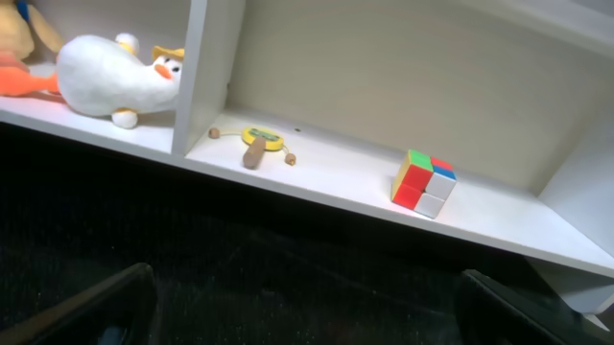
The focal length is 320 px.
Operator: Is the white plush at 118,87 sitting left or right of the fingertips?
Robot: Left.
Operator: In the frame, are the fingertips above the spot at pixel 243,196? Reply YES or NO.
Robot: NO.
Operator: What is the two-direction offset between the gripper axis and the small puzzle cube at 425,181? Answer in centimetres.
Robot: 12.0 centimetres to the right, 8.5 centimetres down.
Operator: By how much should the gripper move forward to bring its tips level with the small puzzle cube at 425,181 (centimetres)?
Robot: 21.1 centimetres.
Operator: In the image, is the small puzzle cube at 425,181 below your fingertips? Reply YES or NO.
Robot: NO.
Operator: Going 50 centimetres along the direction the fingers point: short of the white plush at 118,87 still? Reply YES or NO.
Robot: NO.
